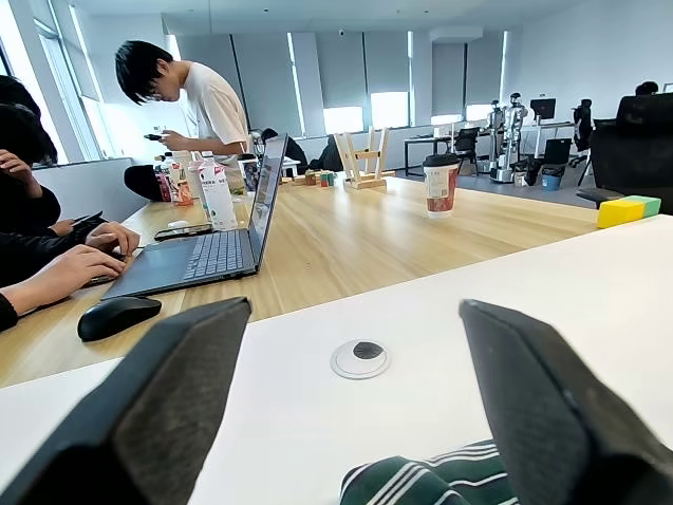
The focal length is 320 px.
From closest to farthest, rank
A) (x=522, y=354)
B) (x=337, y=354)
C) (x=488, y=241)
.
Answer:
(x=522, y=354), (x=337, y=354), (x=488, y=241)

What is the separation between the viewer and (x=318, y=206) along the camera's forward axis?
88.4 cm

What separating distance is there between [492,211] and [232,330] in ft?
2.303

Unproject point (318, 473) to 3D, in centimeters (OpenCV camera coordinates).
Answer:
(-1.1, 13.8, 19.1)

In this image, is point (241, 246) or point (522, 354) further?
point (241, 246)

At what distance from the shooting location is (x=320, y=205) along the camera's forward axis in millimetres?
896

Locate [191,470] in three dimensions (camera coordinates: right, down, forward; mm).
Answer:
(-31, 47, 66)

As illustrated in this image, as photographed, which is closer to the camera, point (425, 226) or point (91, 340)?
point (91, 340)

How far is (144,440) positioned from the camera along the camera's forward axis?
0.178ft

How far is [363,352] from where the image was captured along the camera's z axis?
0.955 ft

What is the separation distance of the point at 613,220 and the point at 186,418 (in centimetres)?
69.8

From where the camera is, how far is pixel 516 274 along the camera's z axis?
0.394 metres

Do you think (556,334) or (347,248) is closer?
(556,334)

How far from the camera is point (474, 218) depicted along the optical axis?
2.135 feet

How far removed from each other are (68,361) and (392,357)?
342mm

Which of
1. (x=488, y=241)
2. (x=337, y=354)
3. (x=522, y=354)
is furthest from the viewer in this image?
(x=488, y=241)

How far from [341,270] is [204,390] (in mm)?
406

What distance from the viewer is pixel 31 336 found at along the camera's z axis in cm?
39.7

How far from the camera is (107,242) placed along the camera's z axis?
24.63 inches

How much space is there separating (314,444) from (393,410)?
62 millimetres

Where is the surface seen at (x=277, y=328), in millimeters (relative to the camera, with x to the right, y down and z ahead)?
(-64, 82, 343)

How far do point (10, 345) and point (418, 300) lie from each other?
0.494 m

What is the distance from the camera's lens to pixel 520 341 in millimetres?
64
